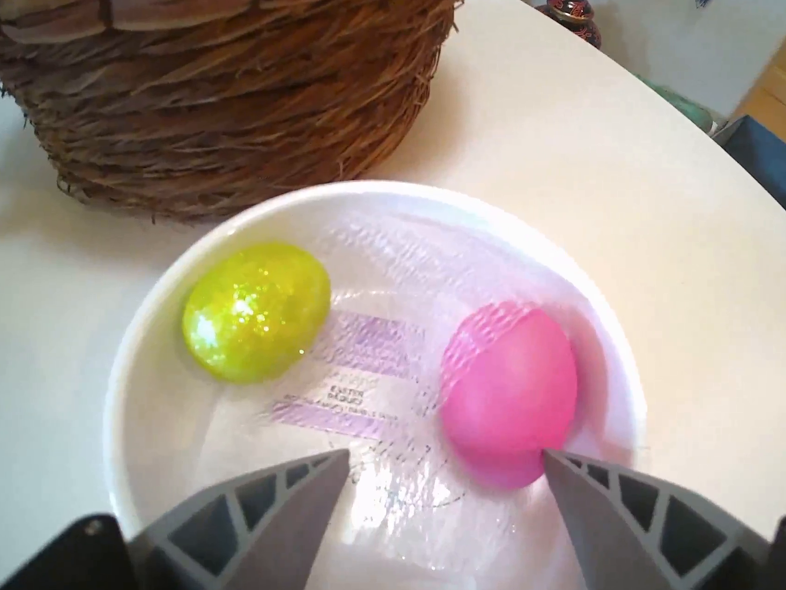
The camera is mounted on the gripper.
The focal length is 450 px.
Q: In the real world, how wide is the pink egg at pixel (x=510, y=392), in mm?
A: Best guess: 41 millimetres.
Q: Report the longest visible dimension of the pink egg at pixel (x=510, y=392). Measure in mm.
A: I'd put the pink egg at pixel (x=510, y=392) at 58 millimetres.
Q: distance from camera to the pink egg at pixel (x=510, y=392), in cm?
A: 12.3 centimetres.
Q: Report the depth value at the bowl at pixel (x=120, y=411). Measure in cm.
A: It's 9.9 centimetres away.
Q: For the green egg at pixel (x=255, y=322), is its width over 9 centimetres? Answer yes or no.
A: No.
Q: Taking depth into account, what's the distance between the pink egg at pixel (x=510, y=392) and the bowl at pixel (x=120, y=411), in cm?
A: Approximately 9.8 centimetres.
